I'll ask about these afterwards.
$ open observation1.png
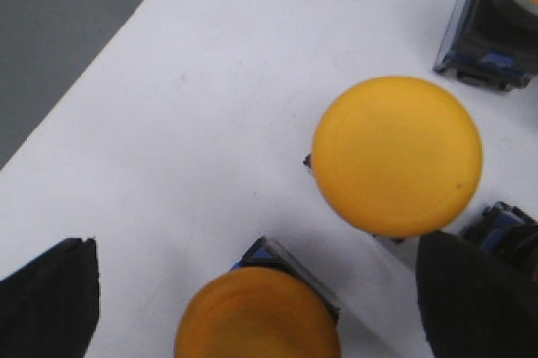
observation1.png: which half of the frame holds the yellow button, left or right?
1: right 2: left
1
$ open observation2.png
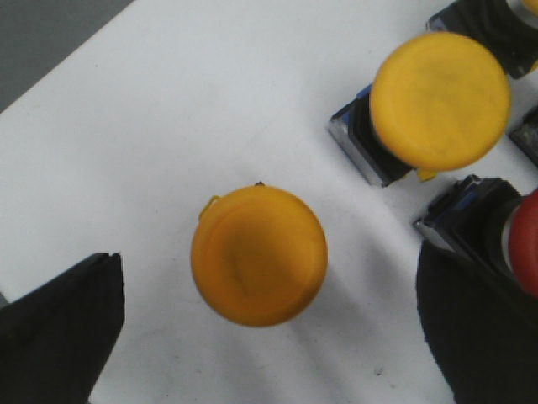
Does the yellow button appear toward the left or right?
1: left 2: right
2
